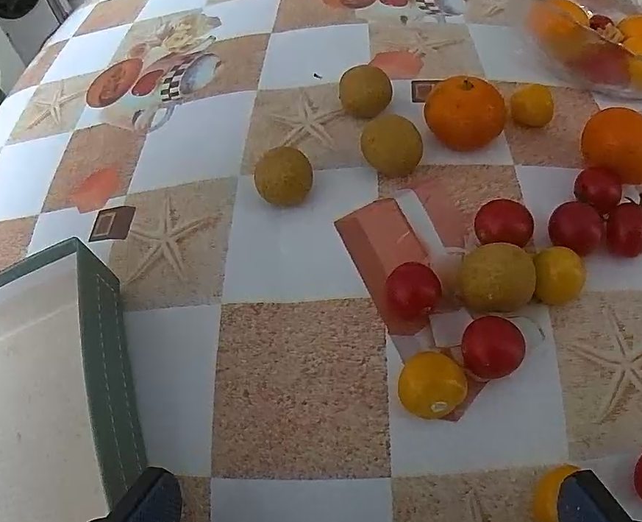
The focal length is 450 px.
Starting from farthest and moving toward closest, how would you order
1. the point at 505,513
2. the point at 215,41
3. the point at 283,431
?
1. the point at 215,41
2. the point at 283,431
3. the point at 505,513

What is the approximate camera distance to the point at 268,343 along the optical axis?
16.7 cm

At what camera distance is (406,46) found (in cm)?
25.2

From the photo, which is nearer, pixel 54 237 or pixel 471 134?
pixel 471 134

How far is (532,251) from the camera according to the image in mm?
172

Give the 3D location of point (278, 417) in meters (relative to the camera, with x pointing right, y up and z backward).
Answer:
(-0.016, -0.054, -0.152)

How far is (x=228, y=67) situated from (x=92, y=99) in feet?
0.329

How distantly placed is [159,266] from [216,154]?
6.5cm

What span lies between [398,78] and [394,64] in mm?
14

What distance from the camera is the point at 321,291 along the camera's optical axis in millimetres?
175

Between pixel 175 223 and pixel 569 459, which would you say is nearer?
pixel 569 459

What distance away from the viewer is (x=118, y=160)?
23.5 cm

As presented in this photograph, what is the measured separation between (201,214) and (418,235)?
9.7 cm

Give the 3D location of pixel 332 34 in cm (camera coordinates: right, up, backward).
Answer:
(0.4, 14.7, -26.7)

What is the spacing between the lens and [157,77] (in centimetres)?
27.1

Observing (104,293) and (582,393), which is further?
(104,293)

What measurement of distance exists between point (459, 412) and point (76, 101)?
0.307m

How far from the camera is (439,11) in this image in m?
0.273

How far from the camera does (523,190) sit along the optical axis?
188mm

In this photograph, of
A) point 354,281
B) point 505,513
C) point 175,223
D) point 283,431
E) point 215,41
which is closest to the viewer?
point 505,513

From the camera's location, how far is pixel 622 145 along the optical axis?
0.161 metres

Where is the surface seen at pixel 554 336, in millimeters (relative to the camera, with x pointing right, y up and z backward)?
(87, -26, -152)

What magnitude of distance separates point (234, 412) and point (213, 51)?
9.16 inches
